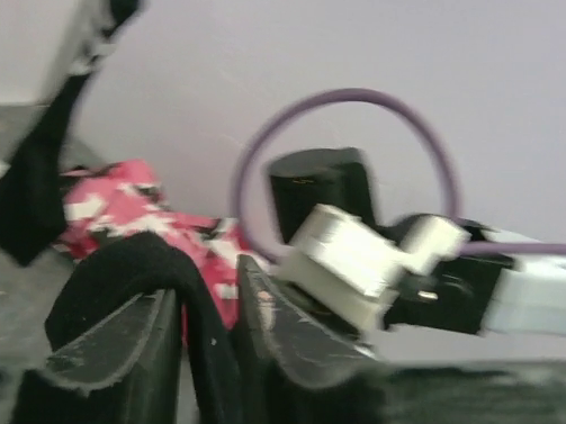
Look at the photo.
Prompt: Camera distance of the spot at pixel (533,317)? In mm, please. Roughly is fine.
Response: 338 millimeters.

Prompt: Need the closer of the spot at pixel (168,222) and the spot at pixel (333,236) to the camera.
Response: The spot at pixel (333,236).

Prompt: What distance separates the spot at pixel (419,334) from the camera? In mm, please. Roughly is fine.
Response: 751 millimeters.

